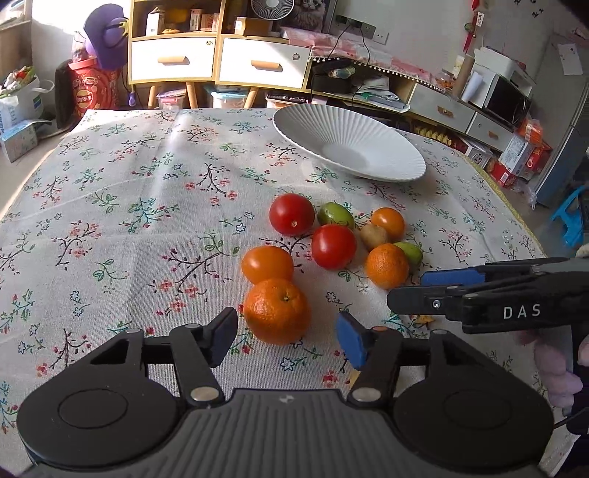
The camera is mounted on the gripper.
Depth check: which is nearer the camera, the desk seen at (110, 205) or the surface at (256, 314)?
the surface at (256, 314)

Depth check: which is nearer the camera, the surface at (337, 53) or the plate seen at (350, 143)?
the plate seen at (350, 143)

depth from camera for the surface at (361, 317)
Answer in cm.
Somewhere near 19.7 centimetres.

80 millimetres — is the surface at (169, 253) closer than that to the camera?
nope

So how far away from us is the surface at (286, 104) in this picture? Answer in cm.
It's about 110.6 centimetres away.

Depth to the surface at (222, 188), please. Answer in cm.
The depth is 26.1 centimetres.

